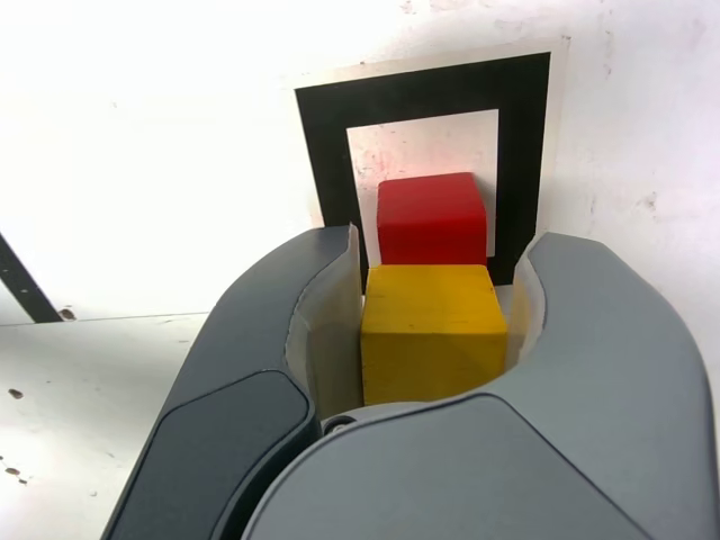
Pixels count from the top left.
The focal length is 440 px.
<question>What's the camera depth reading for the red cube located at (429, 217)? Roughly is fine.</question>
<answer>16 cm.</answer>
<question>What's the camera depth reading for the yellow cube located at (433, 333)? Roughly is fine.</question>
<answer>12 cm.</answer>
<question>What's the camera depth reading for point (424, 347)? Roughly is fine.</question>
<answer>12 cm.</answer>
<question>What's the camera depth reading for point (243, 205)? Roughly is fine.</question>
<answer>21 cm.</answer>
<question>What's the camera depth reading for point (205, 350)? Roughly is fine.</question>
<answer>8 cm.</answer>
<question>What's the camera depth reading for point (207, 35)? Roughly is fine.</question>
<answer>16 cm.</answer>
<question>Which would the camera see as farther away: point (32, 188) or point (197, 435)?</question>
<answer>Point (32, 188).</answer>
